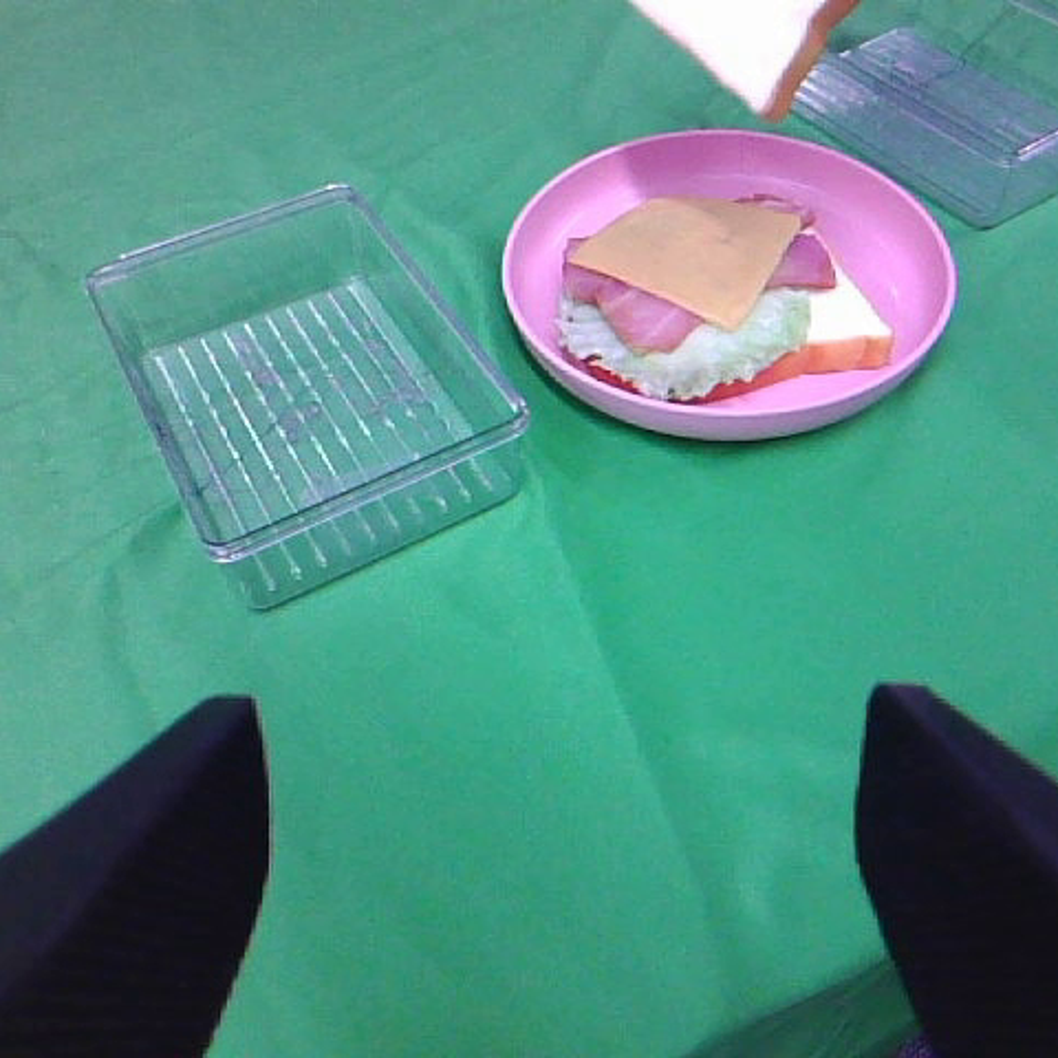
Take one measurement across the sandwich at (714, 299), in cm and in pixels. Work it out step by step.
Physical size: about 14.2 cm
Opposite edges: (560, 299), (867, 299)
Size in pixels = 867 - 560 = 307 px
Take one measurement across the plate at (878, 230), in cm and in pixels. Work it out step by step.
Physical size: about 20.6 cm
Opposite edges: (503, 285), (955, 285)
Size in pixels = 955 - 503 = 452 px
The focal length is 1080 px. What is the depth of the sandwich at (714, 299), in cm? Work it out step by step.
Depth = focal length * physical size / size in pixels = 1080 * 14.2 / 307 = 50.0 cm
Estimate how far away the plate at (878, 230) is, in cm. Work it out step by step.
Depth = focal length * physical size / size in pixels = 1080 * 20.6 / 452 = 49.2 cm
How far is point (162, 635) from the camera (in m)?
0.423
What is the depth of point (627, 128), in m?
0.645
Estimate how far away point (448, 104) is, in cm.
66.9
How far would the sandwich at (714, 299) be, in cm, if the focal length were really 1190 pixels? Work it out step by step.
Depth = focal length * physical size / size in pixels = 1190 * 14.2 / 307 = 55.0 cm
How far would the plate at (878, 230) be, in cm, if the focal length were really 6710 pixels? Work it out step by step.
Depth = focal length * physical size / size in pixels = 6710 * 20.6 / 452 = 305.8 cm
